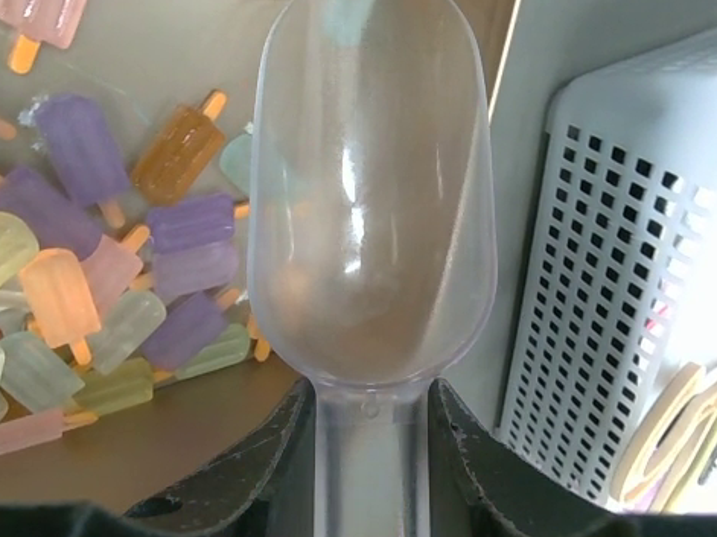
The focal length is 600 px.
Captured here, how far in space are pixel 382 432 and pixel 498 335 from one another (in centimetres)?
24.1

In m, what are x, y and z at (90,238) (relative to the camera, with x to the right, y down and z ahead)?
(-0.070, -0.008, 0.160)

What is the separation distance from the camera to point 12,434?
16.0 centimetres

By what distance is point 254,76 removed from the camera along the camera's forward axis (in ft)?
0.577

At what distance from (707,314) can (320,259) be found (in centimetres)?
22.0

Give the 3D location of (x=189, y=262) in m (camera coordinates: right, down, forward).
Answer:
(-0.051, -0.002, 0.186)

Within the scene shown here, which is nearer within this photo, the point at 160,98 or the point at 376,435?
the point at 376,435

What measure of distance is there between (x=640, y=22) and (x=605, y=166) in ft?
0.341

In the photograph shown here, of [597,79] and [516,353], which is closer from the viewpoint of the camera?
[597,79]

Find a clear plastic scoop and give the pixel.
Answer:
[369, 200]

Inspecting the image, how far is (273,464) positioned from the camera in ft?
0.293

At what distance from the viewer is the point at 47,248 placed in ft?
0.504

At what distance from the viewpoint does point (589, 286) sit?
282 mm

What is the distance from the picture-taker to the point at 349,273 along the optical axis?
0.454 feet

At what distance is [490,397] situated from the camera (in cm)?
38.8

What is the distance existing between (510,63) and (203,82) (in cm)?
14.2

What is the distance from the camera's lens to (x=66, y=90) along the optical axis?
14.5cm

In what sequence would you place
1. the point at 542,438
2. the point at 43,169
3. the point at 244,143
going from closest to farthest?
the point at 43,169
the point at 244,143
the point at 542,438
